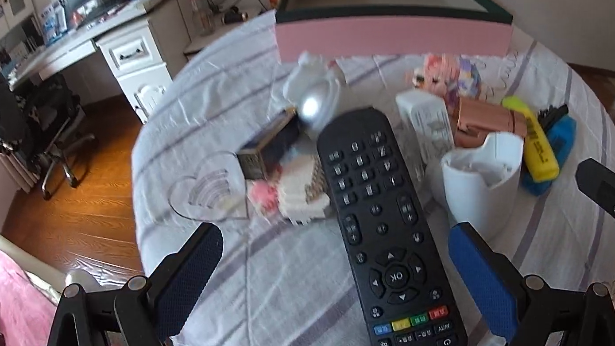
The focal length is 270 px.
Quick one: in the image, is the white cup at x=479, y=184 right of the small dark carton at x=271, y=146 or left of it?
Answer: right
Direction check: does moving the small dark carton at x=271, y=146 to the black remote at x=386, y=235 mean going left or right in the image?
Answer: right
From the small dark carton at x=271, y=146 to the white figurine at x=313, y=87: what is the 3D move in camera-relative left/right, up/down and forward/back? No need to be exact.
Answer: 3 cm right; 4 cm up; 2 cm forward
